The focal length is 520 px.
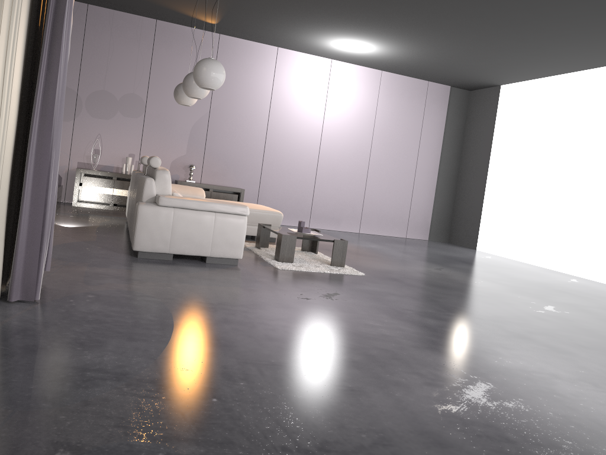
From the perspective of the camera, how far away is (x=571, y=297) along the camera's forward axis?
5.45 m

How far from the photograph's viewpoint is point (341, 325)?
310 cm

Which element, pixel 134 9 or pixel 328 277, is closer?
pixel 328 277

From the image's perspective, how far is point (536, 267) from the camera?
7.93m

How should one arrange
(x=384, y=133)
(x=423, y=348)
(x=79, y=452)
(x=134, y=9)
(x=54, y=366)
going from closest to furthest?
(x=79, y=452) → (x=54, y=366) → (x=423, y=348) → (x=134, y=9) → (x=384, y=133)

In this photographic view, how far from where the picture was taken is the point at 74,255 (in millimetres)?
4107

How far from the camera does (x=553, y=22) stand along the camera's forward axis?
19.7 ft

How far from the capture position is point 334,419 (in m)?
1.85

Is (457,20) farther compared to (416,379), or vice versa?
(457,20)

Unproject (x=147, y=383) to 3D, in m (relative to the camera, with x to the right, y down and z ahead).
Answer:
(-0.57, 0.67, 1.93)

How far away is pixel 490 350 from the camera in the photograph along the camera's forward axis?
3007 millimetres

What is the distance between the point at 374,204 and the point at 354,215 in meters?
0.46

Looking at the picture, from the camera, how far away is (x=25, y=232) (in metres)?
2.66

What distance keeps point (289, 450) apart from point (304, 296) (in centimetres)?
216

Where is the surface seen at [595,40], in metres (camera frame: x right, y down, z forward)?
(3.58, -1.97, 6.41)

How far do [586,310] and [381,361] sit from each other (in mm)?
3152

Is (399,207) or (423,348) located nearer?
(423,348)

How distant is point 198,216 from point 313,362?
2.33m

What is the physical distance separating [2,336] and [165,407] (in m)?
0.92

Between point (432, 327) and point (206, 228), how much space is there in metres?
2.08

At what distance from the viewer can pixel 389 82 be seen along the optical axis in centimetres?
963

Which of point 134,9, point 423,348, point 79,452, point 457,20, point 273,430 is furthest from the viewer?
point 134,9

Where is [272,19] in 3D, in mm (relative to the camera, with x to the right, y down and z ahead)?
(-427, -2552, 7347)
